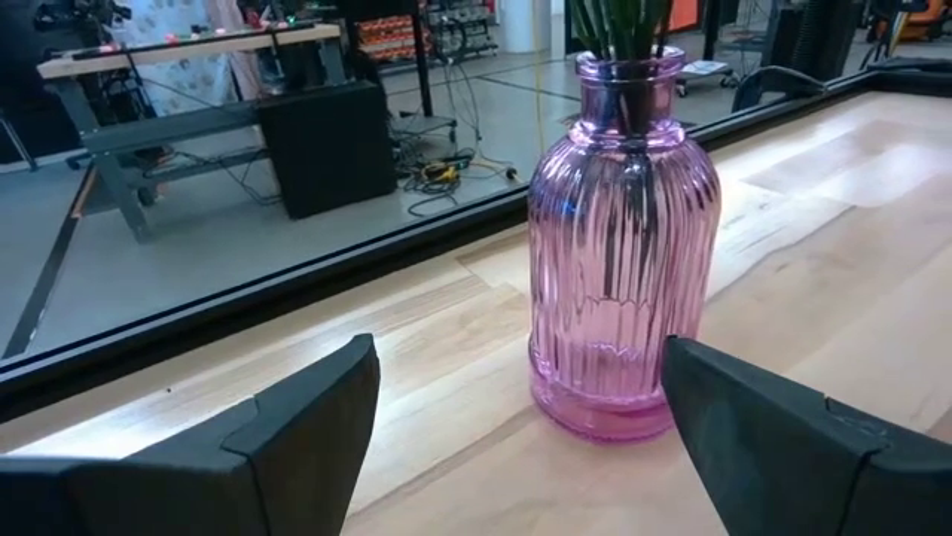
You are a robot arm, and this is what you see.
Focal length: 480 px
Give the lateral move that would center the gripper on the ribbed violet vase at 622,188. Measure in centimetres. Right 3.1cm
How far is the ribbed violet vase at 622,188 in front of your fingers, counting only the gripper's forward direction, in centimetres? 4.4cm
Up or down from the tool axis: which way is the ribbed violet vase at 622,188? Up
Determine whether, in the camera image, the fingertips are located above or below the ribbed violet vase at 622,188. Below
